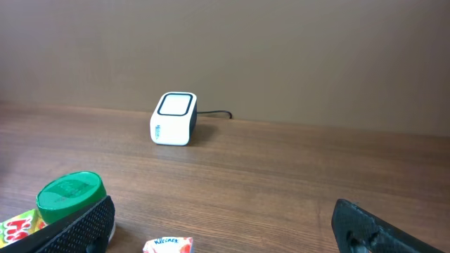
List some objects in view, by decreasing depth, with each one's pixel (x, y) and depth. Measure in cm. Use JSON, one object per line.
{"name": "white black box device", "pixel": [173, 121], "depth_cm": 49.4}
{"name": "yellow red snack package", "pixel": [22, 225], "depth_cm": 28.9}
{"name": "green lidded container", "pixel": [64, 196], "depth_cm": 24.9}

